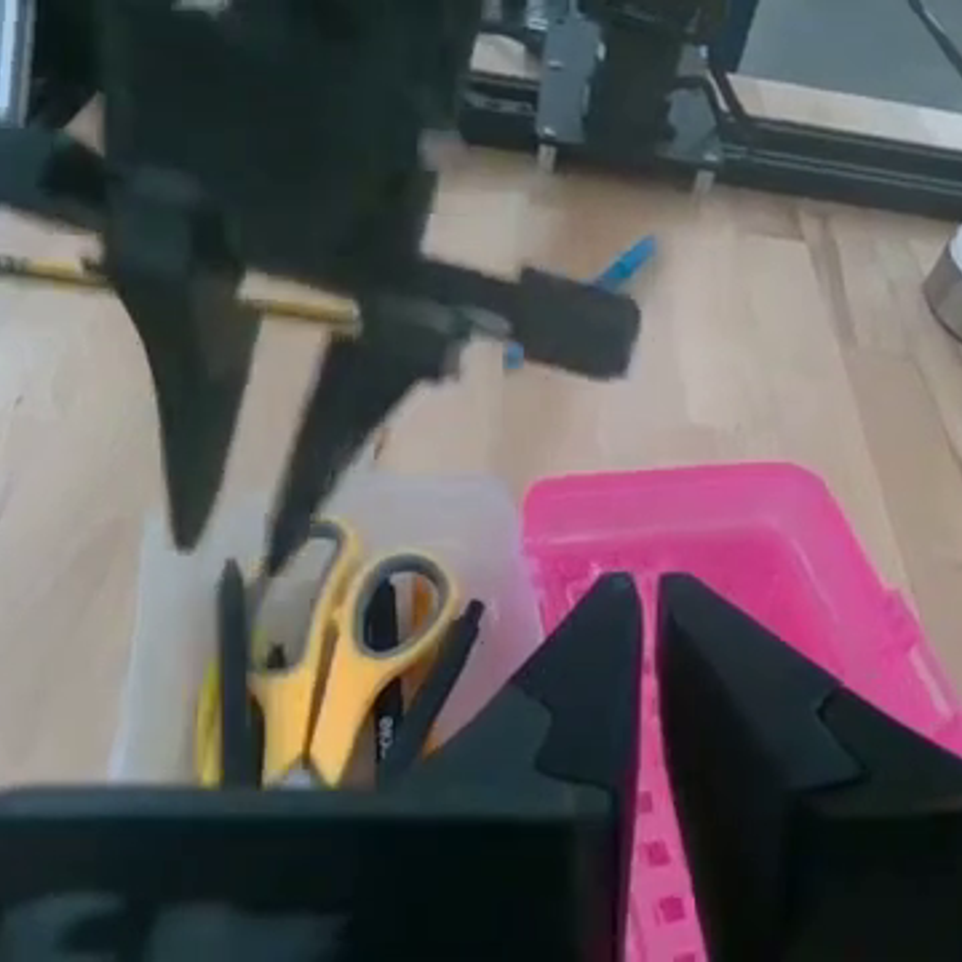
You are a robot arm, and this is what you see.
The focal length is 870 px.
<question>Which vertical way does the arm shift, in its camera's picture, to aim straight at the yellow-handled scissors at pixel column 313, row 693?
1) up 2) down</question>
<answer>2</answer>
<question>How far ahead of the fingertips, in the direction they point, is the yellow-handled scissors at pixel column 313, row 693?
1) 0.144 m 2) 0.202 m 3) 0.102 m</question>
<answer>1</answer>
<question>How far is the yellow-handled scissors at pixel column 313, row 693 displaced sideways from the gripper fingers?
1) right by 0.093 m 2) left by 0.093 m</question>
<answer>2</answer>
